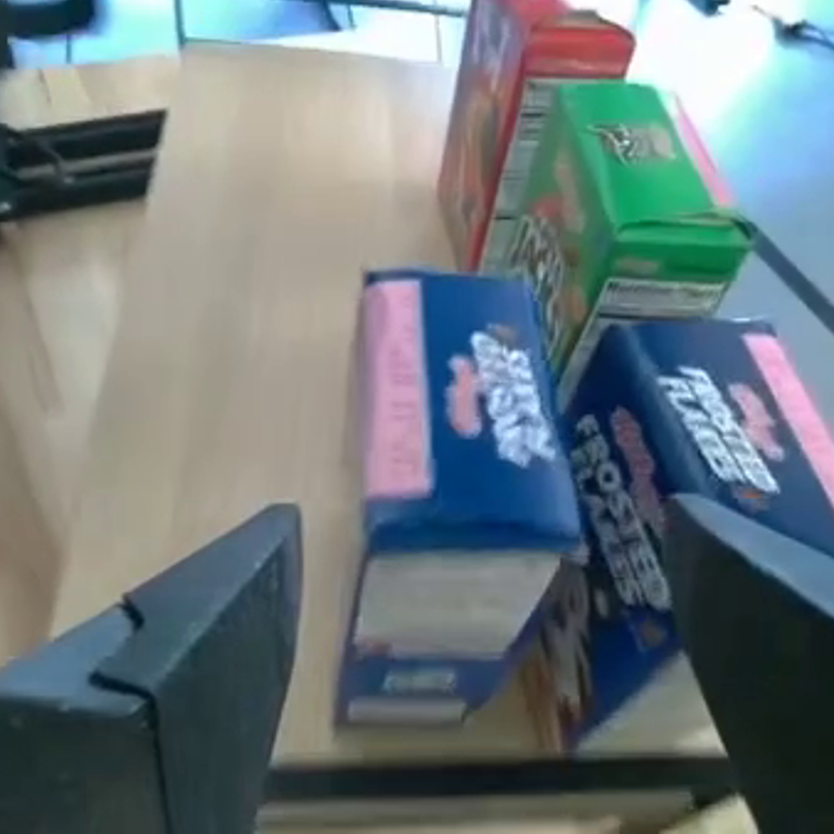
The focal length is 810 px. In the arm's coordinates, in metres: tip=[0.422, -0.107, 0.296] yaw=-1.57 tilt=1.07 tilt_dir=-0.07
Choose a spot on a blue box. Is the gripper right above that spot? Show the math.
Blue box: at (470, 497)
Spot straight below the gripper: (388, 811)
Error right in the image ~ 0.003 m
Error up in the image ~ 0.024 m
Image right, in the arm's axes = (cos(yaw), sin(yaw)) = (cos(-1.57), sin(-1.57)) = (0.001, -1.000)
Image up, in the arm's axes = (-sin(yaw), cos(yaw)) = (1.000, 0.001)
Move = error right * image right + error up * image up = 0.003 * (0.001, -1.000) + 0.024 * (1.000, 0.001) = (0.024, -0.003) m
Target = tip + move = (0.422, -0.107) + (0.024, -0.003) = (0.446, -0.110) m
Length of the move = sqrt(0.024**2 + (-0.003)**2) = 0.024 m
Lined up (within 0.02 m)? 0.024 >= 0.02, so no
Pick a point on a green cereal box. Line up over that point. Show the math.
Green cereal box: at (630, 243)
Spot straight below the gripper: (388, 811)
Error right in the image ~ 0.049 m
Error up in the image ~ 0.107 m
Image right, in the arm's axes = (cos(yaw), sin(yaw)) = (cos(-1.57), sin(-1.57)) = (0.001, -1.000)
Image up, in the arm's axes = (-sin(yaw), cos(yaw)) = (1.000, 0.001)
Move = error right * image right + error up * image up = 0.049 * (0.001, -1.000) + 0.107 * (1.000, 0.001) = (0.107, -0.049) m
Target = tip + move = (0.422, -0.107) + (0.107, -0.049) = (0.529, -0.156) m
Length of the move = sqrt(0.107**2 + (-0.049)**2) = 0.118 m
Lined up already (within 0.02 m)? 0.118 >= 0.02, so no
